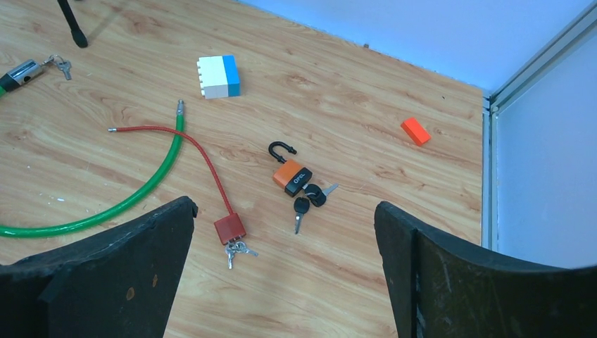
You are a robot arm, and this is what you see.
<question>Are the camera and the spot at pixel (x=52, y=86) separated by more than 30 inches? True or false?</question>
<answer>false</answer>
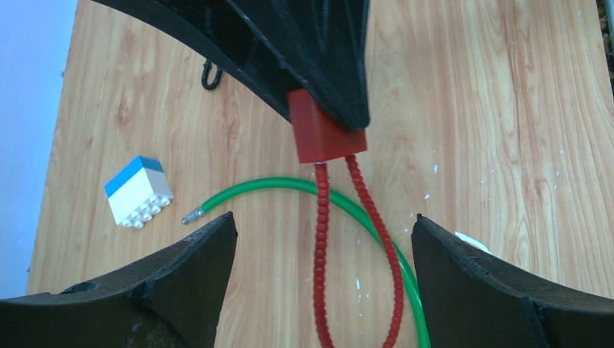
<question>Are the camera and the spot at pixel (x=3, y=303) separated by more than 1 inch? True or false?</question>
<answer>true</answer>
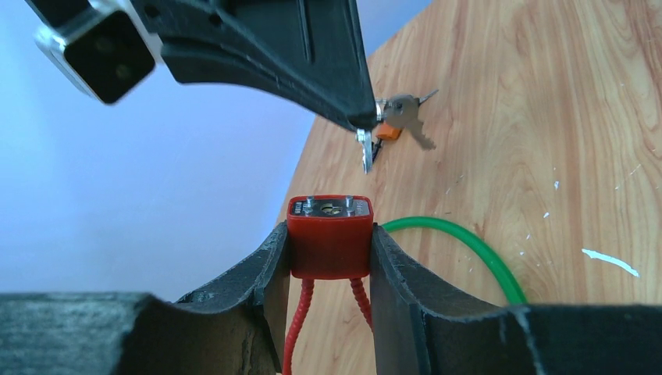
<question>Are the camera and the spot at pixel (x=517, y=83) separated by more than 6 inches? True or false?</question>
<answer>true</answer>
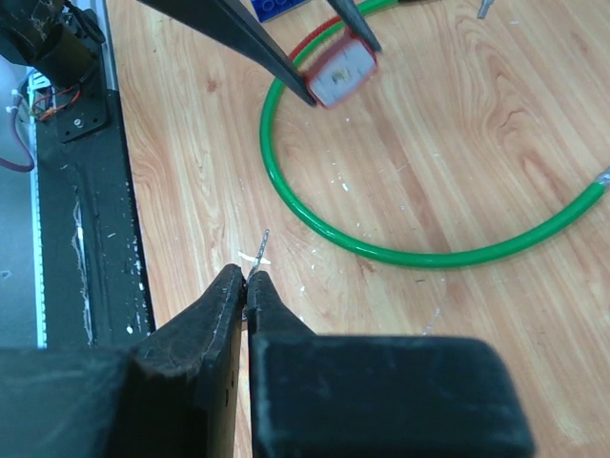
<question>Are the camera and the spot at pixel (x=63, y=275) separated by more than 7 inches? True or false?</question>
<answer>true</answer>
